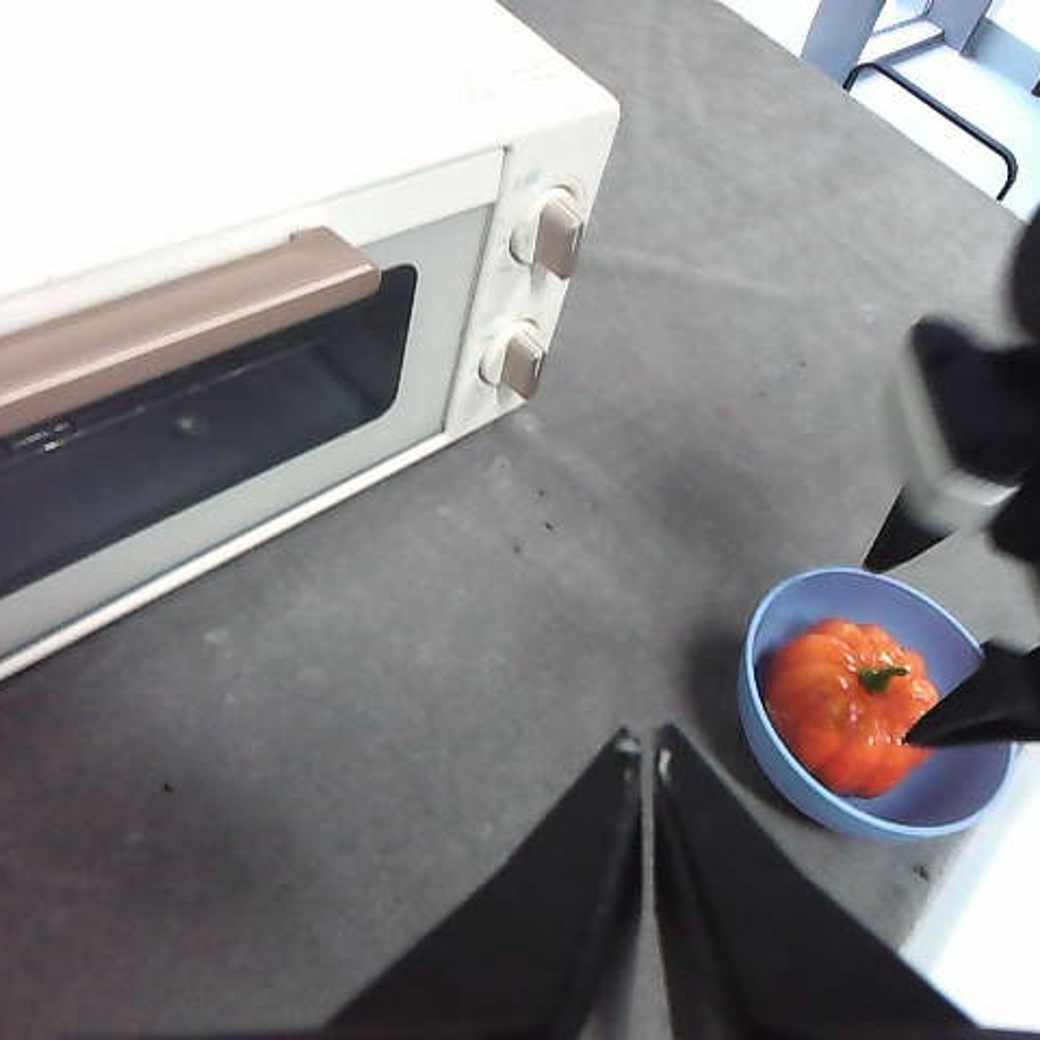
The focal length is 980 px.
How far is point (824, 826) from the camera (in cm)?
46.9
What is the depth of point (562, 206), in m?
0.41
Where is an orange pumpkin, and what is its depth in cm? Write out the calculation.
Position in the image: (846, 687)
Edges: (803, 633), (907, 772)
Span in pixels = sqrt((907 - 803)**2 + (772 - 633)**2) = 174 px
Actual span ~ 7.8 cm
Depth = focal length * actual span / span in pixels = 980 * 7.8 / 174 = 43.9 cm
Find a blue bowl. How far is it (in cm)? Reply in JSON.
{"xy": [958, 781], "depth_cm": 46.5}
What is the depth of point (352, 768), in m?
0.41
